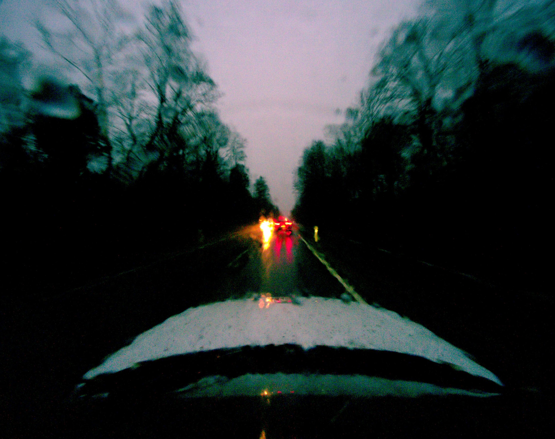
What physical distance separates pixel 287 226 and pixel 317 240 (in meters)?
6.36

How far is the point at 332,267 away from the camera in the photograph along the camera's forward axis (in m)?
6.51

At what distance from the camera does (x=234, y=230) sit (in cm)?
4137

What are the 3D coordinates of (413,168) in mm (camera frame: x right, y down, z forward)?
(9658, -3582, 15149)

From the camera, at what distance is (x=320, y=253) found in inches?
340

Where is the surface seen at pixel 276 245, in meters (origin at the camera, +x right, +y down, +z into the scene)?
(-0.54, 2.72, 20.93)

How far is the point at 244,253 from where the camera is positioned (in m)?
9.60

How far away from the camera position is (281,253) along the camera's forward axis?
20855mm

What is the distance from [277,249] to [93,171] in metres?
18.0

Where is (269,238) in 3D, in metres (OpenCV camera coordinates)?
(-1.21, 1.98, 20.83)

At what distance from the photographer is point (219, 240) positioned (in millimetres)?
17237

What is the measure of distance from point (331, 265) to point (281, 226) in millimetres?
14373

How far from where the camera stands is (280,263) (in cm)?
724

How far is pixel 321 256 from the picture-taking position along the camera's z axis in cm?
833

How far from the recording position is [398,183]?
16315mm
